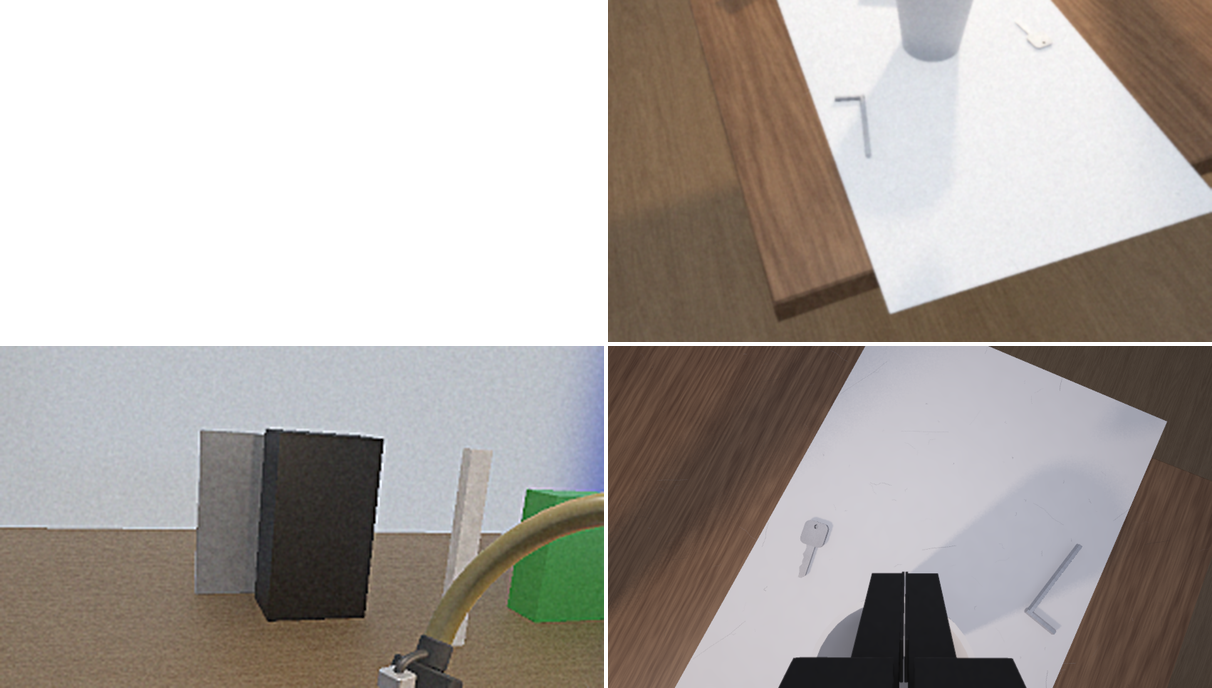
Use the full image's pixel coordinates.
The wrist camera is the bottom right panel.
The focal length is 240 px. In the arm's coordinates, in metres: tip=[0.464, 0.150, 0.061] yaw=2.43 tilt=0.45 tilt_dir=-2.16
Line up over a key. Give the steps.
Key: at (812, 542)
Going straight down, the gripper lands at: (912, 563)
Gap right in the picture ~ -0.090 m
Gap up in the picture ~ 0.017 m
Picture right, in the arm's axes = (cos(yaw), sin(yaw)) = (cos(2.43), sin(2.43)) = (-0.757, 0.653)
Picture up, in the arm's axes = (-sin(yaw), cos(yaw)) = (-0.653, -0.757)
Move = gap right * picture right + gap up * picture up = -0.090 * (-0.757, 0.653) + 0.017 * (-0.653, -0.757) = (0.057, -0.072) m
New position = tip + move = (0.464, 0.150) + (0.057, -0.072) = (0.521, 0.078) m
Distance to move = sqrt(0.057**2 + (-0.072)**2) = 0.092 m
Already lined up (within 0.02 m)? 0.092 >= 0.02, so no
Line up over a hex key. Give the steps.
Hex key: at (1047, 588)
Going straight down, the gripper lands at: (912, 563)
Gap right in the picture ~ 0.114 m
Gap up in the picture ~ -0.019 m
Picture right, in the arm's axes = (cos(yaw), sin(yaw)) = (cos(2.43), sin(2.43)) = (-0.757, 0.653)
Picture up, in the arm's axes = (-sin(yaw), cos(yaw)) = (-0.653, -0.757)
Move = gap right * picture right + gap up * picture up = 0.114 * (-0.757, 0.653) + (-0.019) * (-0.653, -0.757) = (-0.074, 0.089) m
New position = tip + move = (0.464, 0.150) + (-0.074, 0.089) = (0.390, 0.239) m
Distance to move = sqrt((-0.074)**2 + 0.089**2) = 0.116 m
Already lined up (within 0.02 m)? 0.116 >= 0.02, so no
